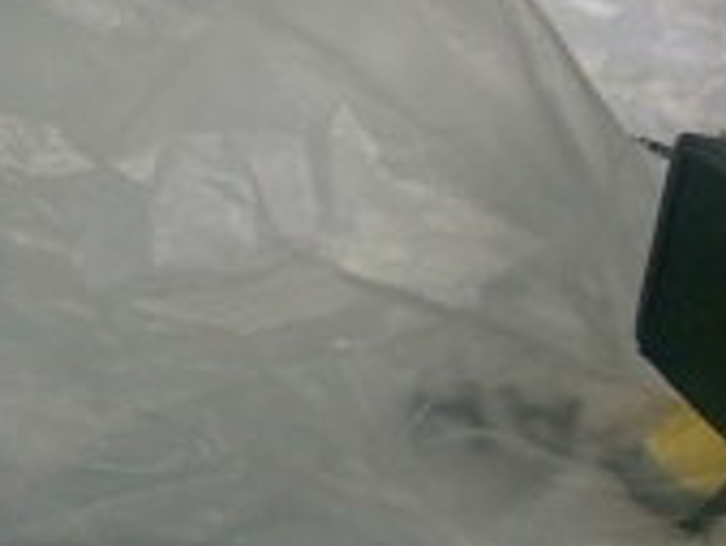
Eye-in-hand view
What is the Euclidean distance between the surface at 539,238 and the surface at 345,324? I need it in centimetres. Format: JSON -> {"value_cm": 3}
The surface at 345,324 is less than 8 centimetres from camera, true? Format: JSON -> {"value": false}
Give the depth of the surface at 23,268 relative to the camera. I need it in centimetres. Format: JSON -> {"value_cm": 11}
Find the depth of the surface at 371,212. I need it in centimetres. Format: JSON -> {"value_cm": 11}
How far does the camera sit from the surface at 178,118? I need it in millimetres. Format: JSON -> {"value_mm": 104}
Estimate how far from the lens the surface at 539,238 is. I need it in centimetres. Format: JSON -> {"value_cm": 11}
